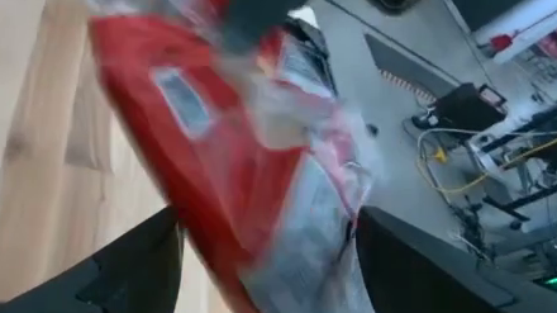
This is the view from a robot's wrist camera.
From the camera, how far is point <410, 55> (metres)? Leave out the unit.
Answer:
3.93
What distance is there between the bag at <242, 178> and point <410, 55> (metres)? Leave out the unit.
Answer:
4.13
Need depth of the bag at <242, 178> from the camera. (Unit: metres) Leave out the unit.
Answer:
0.10
Point <342, 0> or point <150, 141>: which one is farther away from the camera?
Answer:
point <342, 0>
Does point <233, 262> lie farther from the camera than point <525, 47>? Yes or no?
Answer:
no
Point <472, 195> farther than point <60, 124> by (metres)? Leave out the unit.
Answer:
2.83
How far are point <150, 141> and point <60, 124> from each other (metres)? Leave out the unit.
Answer:
0.28
Let me check the distance from point <525, 47> to point <233, 262>. (Unit: metres) Leave out the unit.
Answer:
5.23
